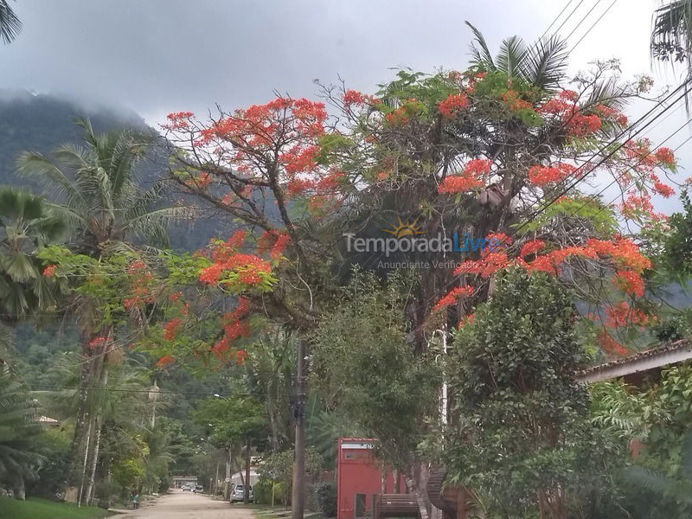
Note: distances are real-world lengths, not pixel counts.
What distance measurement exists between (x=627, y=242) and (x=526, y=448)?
16.1 feet

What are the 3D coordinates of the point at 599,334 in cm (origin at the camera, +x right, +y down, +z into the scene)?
(488, 144, 1723)

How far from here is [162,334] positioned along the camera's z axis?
20.9 m

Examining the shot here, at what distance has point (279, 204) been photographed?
19224 mm

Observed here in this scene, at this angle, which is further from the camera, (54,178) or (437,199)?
(54,178)

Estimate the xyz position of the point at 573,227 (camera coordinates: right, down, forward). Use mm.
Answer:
(4533, -630, 17911)

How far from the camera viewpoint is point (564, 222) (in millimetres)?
17924

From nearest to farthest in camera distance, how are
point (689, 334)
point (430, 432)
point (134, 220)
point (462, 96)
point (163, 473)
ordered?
point (689, 334)
point (430, 432)
point (462, 96)
point (134, 220)
point (163, 473)

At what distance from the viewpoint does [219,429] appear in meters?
54.0

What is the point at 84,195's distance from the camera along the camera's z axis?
97.2ft

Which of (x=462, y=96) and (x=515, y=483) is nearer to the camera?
(x=515, y=483)

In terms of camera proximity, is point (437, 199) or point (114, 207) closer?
point (437, 199)

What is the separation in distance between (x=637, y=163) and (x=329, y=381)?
24.0 feet

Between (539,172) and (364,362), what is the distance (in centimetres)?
497

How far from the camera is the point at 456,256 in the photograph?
20.4 m

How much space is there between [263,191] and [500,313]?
896 cm

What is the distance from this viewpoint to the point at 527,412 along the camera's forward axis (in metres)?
12.0

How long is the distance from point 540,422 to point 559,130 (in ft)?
28.3

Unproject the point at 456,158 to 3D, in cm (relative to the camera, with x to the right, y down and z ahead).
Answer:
(240, -219, 1966)

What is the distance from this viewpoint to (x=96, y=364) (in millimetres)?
31299

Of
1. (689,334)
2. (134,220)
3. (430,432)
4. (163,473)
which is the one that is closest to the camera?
(689,334)

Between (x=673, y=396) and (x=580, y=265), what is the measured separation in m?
6.66

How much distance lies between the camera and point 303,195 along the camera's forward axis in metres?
19.8
